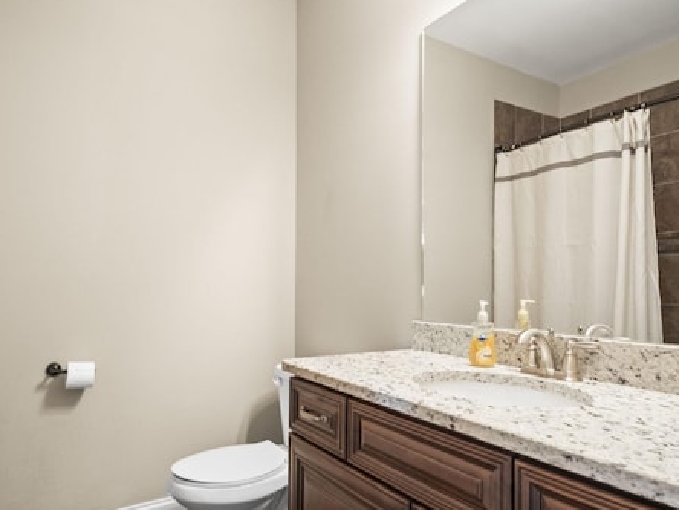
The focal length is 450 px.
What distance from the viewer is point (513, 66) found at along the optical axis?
151 cm

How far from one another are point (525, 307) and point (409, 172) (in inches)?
27.5

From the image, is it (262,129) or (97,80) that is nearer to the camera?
(97,80)

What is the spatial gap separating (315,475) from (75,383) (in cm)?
114

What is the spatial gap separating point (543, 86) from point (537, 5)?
26cm

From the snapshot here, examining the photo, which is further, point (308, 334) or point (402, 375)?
point (308, 334)

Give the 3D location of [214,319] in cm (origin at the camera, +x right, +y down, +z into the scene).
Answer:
(-63, 32, 218)

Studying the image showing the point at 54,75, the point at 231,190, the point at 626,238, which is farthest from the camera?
the point at 231,190

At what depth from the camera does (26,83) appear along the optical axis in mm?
1772

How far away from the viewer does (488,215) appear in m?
1.56

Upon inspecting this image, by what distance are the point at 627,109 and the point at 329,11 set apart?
156cm

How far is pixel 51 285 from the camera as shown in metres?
1.78

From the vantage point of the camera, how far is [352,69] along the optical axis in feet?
6.92

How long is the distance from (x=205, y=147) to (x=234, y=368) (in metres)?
1.12

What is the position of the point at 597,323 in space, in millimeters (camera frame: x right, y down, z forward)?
(680, 186, 1225)

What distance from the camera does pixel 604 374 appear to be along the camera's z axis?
1.17 meters

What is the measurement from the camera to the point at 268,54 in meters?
2.44

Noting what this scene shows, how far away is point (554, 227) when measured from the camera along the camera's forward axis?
1373 millimetres

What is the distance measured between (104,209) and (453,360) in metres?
1.57

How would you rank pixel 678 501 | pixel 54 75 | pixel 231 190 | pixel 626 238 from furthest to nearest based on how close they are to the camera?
pixel 231 190, pixel 54 75, pixel 626 238, pixel 678 501

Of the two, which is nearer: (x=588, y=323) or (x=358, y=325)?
(x=588, y=323)

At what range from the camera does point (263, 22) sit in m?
2.42

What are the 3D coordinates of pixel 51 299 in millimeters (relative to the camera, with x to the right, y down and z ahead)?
(-1207, 187, 1777)
